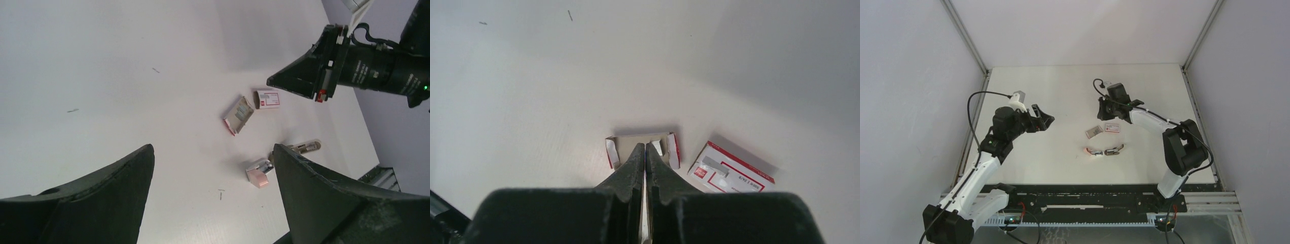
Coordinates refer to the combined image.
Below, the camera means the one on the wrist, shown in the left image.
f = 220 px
(1) How far must I push the gripper forward so the fingertips line up with the stapler at <259, 172>? Use centimetres.
Solution: 8.3cm
(2) Which way, and how far, should the hand shift sideways to be centered on the stapler at <259, 172>? Use centimetres.
Solution: 7.3cm right
